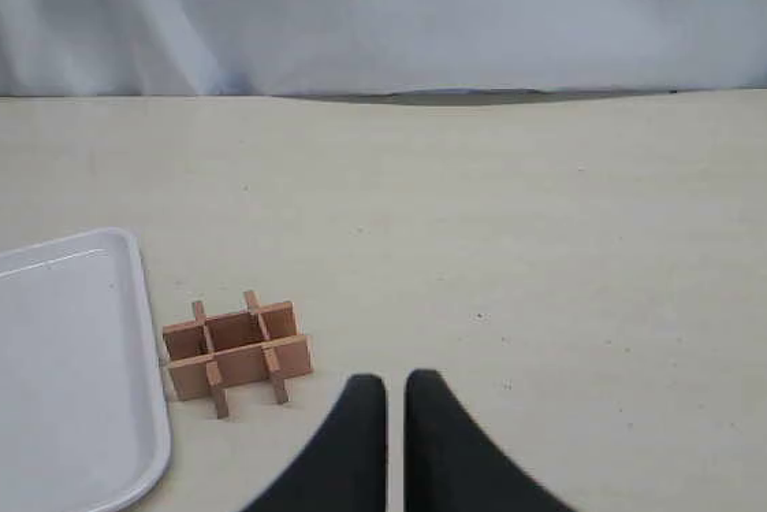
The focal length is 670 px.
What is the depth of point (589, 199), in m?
0.512
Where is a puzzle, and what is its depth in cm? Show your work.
Position in the image: (275, 359)
Endpoints: (167, 368), (307, 340)
Size in the image = sqrt((307 - 167)^2 + (368 - 340)^2) = 143 px
Physical size: about 7.5 cm
Distance from the camera = focal length * physical size / size in the image = 670 * 7.5 / 143 = 35.1 cm
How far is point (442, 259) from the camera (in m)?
0.459
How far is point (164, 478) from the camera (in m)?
0.332
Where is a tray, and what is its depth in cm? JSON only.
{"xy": [52, 429], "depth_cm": 36.3}
